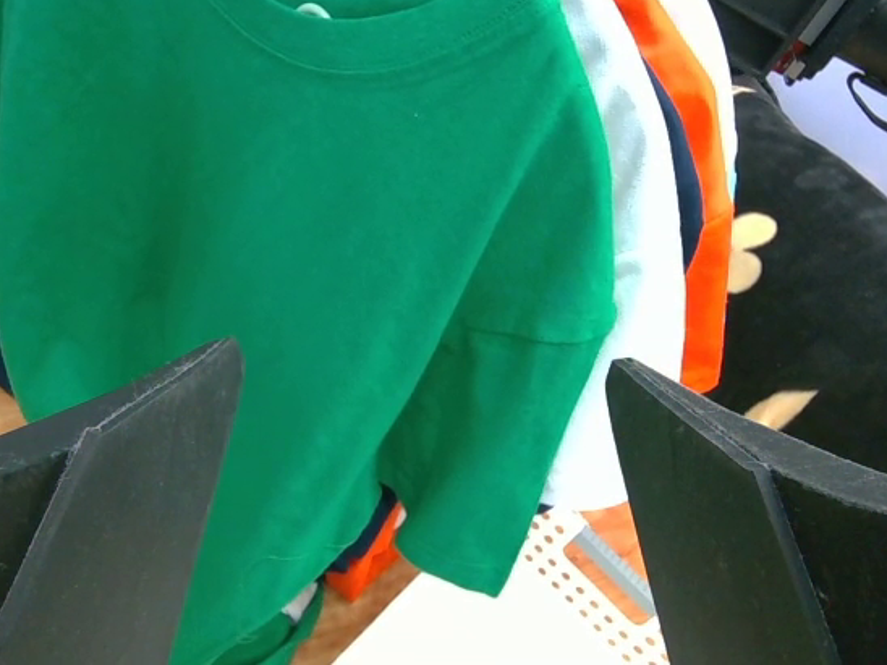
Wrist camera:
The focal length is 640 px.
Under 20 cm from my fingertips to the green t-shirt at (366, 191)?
Yes
